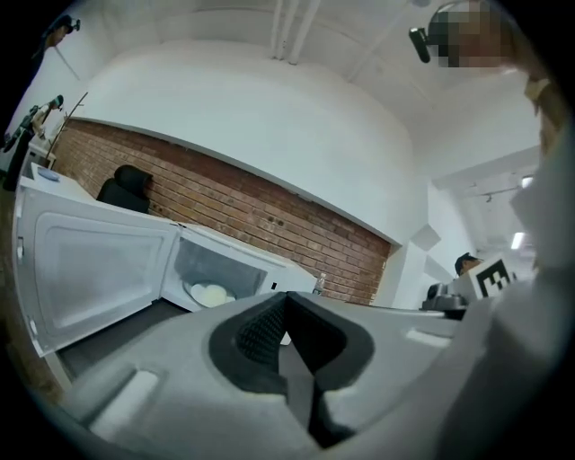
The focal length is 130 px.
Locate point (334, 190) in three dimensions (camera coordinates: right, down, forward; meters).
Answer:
(0.313, -0.251, 0.853)

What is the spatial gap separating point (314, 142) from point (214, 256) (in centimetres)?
94.6

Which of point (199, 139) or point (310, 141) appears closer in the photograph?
point (199, 139)

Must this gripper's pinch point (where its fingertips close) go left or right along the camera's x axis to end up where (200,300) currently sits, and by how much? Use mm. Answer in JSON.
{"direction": "left", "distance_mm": 277}

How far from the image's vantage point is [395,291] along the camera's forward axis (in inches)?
36.71

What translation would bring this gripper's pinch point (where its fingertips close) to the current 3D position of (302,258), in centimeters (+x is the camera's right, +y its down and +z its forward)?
(9.6, 15.2, 81.2)

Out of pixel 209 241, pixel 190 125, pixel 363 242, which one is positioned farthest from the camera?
pixel 363 242

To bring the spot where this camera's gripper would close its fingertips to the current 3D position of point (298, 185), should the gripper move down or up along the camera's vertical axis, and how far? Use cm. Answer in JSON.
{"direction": "up", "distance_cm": 31.7}

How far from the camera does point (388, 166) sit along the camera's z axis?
38.50 inches

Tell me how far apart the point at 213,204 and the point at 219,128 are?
0.507 m

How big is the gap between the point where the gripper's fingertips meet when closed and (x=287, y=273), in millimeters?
275

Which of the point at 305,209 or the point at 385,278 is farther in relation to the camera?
the point at 385,278

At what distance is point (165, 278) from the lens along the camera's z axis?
0.311m

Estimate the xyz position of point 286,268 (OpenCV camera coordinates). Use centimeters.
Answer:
(-0.3, 11.6, 38.8)

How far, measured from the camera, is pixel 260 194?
87.6 cm

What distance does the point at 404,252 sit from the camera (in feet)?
3.264

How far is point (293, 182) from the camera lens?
2.602 ft

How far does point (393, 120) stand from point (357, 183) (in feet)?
3.550

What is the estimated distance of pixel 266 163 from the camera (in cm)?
76.2

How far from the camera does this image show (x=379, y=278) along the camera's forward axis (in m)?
1.088

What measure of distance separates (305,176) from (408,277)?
1.269 m

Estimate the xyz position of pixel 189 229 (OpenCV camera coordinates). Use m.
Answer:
(-0.279, 0.002, 0.337)

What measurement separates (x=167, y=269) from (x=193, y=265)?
0.236m

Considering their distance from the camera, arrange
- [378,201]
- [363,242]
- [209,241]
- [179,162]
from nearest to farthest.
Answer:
[209,241]
[179,162]
[378,201]
[363,242]

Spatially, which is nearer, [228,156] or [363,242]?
[228,156]

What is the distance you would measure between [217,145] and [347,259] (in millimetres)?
1206

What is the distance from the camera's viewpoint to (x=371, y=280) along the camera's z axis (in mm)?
1064
